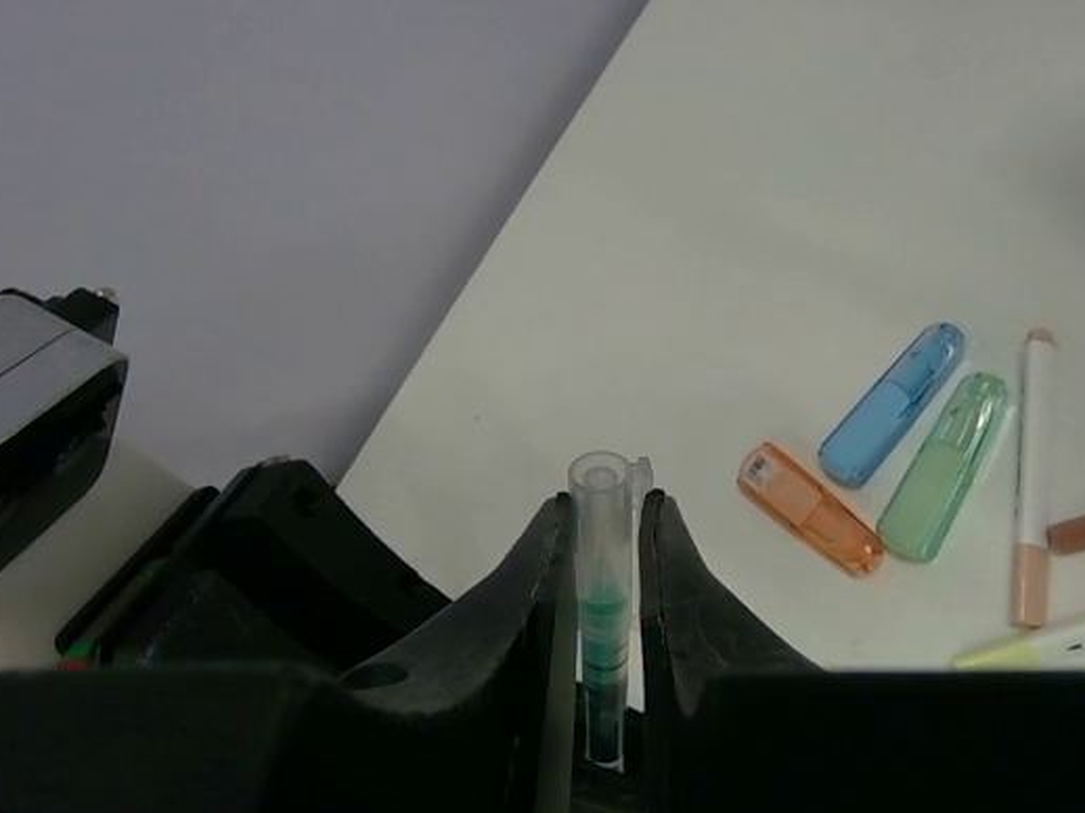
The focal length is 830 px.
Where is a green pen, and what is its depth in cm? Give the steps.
Position in the image: (924, 506)
Edges: (899, 556), (989, 376)
Size in pixels = √((989 − 899)² + (556 − 376)²) = 201 px
Actual size ≈ 8.6 cm
Distance from the camera = focal length × actual size / size in pixels = 830 × 8.6 / 201 = 35.5 cm
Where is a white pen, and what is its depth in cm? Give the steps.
Position in the image: (1037, 355)
Edges: (1029, 625), (1037, 330)
Size in pixels = √((1037 − 1029)² + (625 − 330)²) = 295 px
Actual size ≈ 12.1 cm
Distance from the camera = focal length × actual size / size in pixels = 830 × 12.1 / 295 = 34.0 cm
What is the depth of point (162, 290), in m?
0.555
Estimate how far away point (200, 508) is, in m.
0.194
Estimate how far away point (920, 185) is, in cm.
41.5
